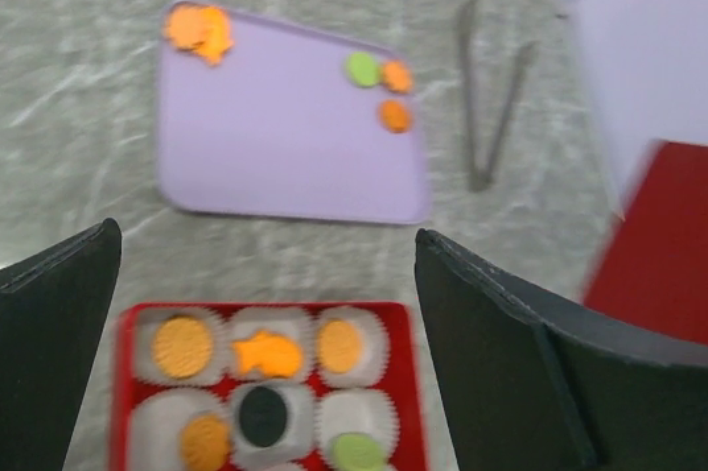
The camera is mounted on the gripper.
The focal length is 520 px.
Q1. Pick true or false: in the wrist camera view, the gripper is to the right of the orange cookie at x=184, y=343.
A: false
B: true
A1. B

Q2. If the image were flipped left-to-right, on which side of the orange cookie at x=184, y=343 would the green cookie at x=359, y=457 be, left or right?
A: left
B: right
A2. A

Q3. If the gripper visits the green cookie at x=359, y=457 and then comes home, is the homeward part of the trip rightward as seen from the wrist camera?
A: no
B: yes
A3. A

